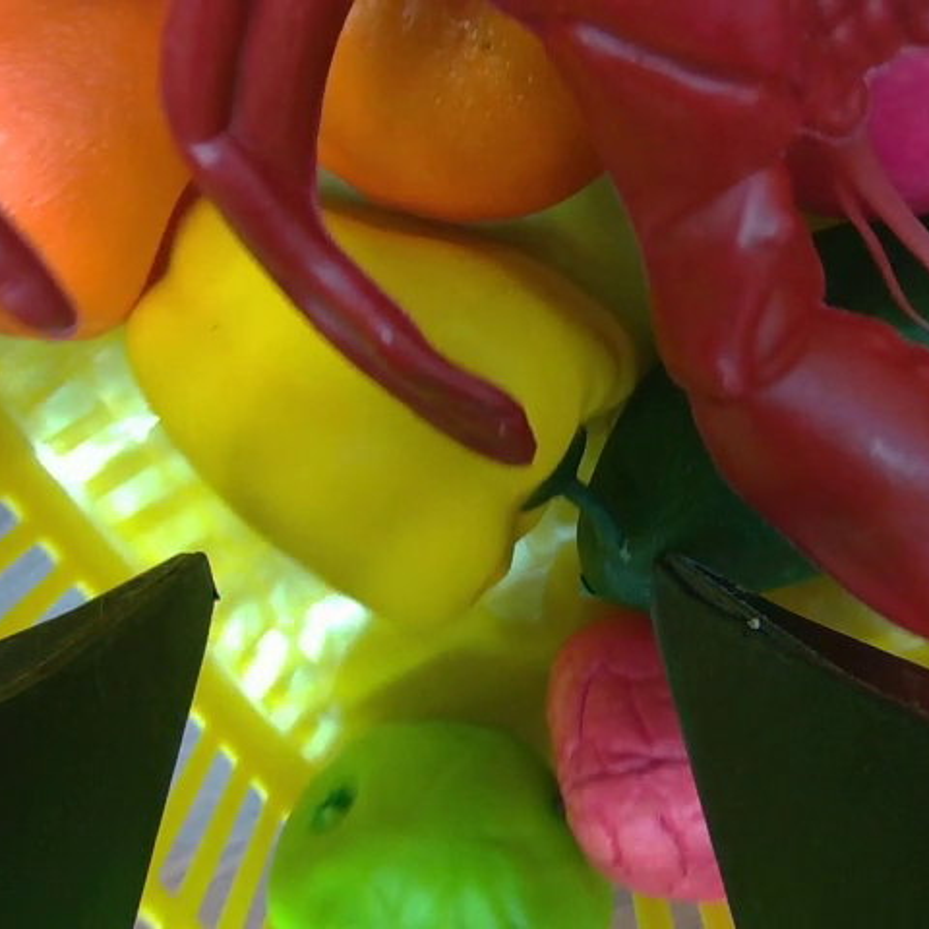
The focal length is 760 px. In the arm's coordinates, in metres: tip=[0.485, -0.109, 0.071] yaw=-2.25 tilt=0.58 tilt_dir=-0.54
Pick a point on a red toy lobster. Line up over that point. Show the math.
Red toy lobster: pixel (875, 453)
Spot straight below the gripper: (426, 568)
Offset right in the image: about 0.063 m
Offset up in the image: about 0.034 m
Image right, in the arm's axes = (cos(yaw), sin(yaw)) = (cos(-2.25), sin(-2.25)) = (-0.628, -0.778)
Image up, in the arm's axes = (-sin(yaw), cos(yaw)) = (0.778, -0.628)
Move = offset right * image right + offset up * image up = 0.063 * (-0.628, -0.778) + 0.034 * (0.778, -0.628) = (-0.013, -0.070) m
New position = tip + move = (0.485, -0.109) + (-0.013, -0.070) = (0.472, -0.179) m
Distance to move = sqrt((-0.013)^2 + (-0.070)^2) = 0.071 m
Already lined up (within 0.02 m)? 0.071 >= 0.02, so no
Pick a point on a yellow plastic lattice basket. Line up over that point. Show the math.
Yellow plastic lattice basket: pixel (37, 488)
Spot straight below the gripper: (426, 568)
Offset right in the image: about -0.104 m
Offset up in the image: about 0.001 m
Image right, in the arm's axes = (cos(yaw), sin(yaw)) = (cos(-2.25), sin(-2.25)) = (-0.628, -0.778)
Image up, in the arm's axes = (-sin(yaw), cos(yaw)) = (0.778, -0.628)
Move = offset right * image right + offset up * image up = -0.104 * (-0.628, -0.778) + 0.001 * (0.778, -0.628) = (0.066, 0.080) m
New position = tip + move = (0.485, -0.109) + (0.066, 0.080) = (0.551, -0.029) m
Distance to move = sqrt(0.066^2 + 0.080^2) = 0.104 m
Already lined up (within 0.02 m)? 0.104 >= 0.02, so no
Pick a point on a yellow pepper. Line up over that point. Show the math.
Yellow pepper: pixel (403, 517)
Spot straight below the gripper: (426, 568)
Offset right in the image: about -0.002 m
Offset up in the image: about 0.018 m
Image right, in the arm's axes = (cos(yaw), sin(yaw)) = (cos(-2.25), sin(-2.25)) = (-0.628, -0.778)
Image up, in the arm's axes = (-sin(yaw), cos(yaw)) = (0.778, -0.628)
Move = offset right * image right + offset up * image up = -0.002 * (-0.628, -0.778) + 0.018 * (0.778, -0.628) = (0.015, -0.010) m
New position = tip + move = (0.485, -0.109) + (0.015, -0.010) = (0.500, -0.119) m
Distance to move = sqrt(0.015^2 + (-0.010)^2) = 0.018 m
Already lined up (within 0.02 m)? 0.018 < 0.02, so yes
